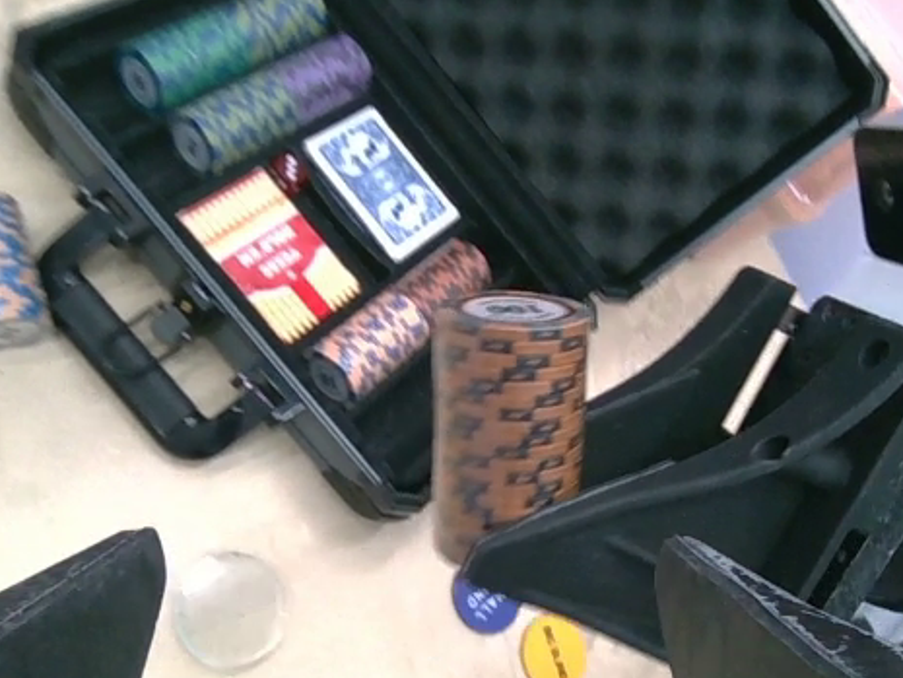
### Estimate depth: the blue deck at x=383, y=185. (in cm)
53.8

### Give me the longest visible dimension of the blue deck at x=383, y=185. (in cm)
9.5

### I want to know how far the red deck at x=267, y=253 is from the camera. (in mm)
476

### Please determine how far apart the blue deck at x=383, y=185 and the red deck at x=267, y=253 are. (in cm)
10.3

